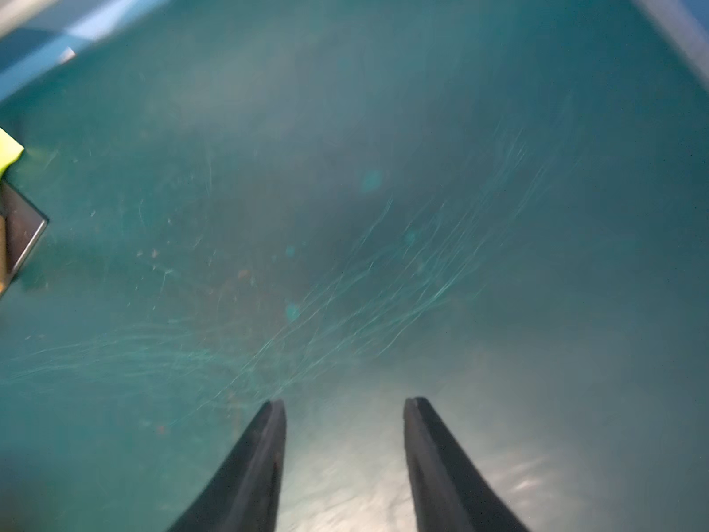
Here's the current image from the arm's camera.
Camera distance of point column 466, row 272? Roughly 0.225 m.
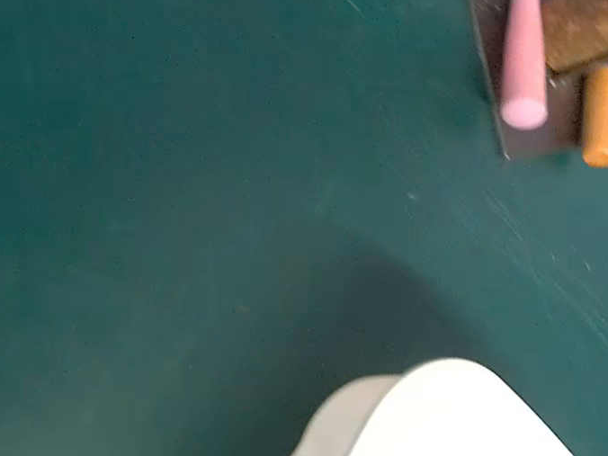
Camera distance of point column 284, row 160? Roughly 0.280 m.
